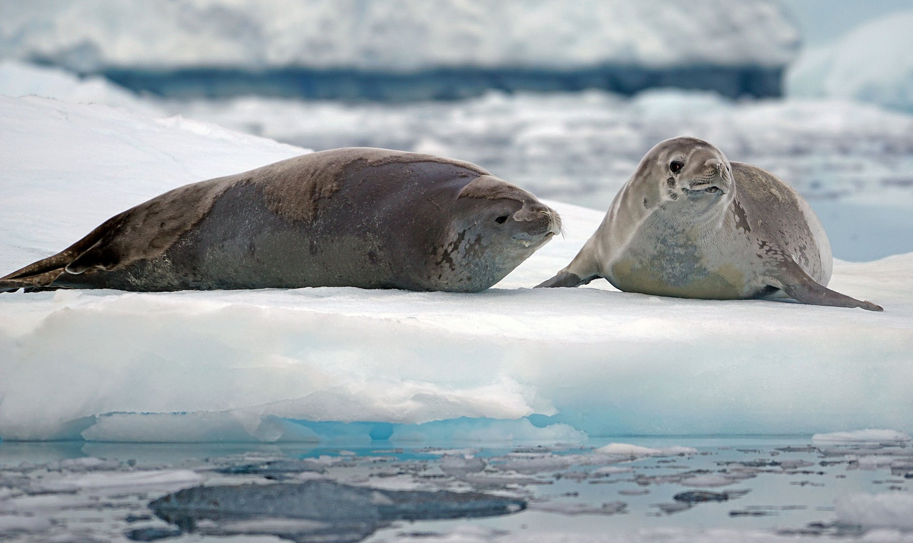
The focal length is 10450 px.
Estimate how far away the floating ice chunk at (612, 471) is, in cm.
3868.0
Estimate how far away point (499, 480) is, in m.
38.59
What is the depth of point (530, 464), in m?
38.74
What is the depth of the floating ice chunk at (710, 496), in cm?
3843.6
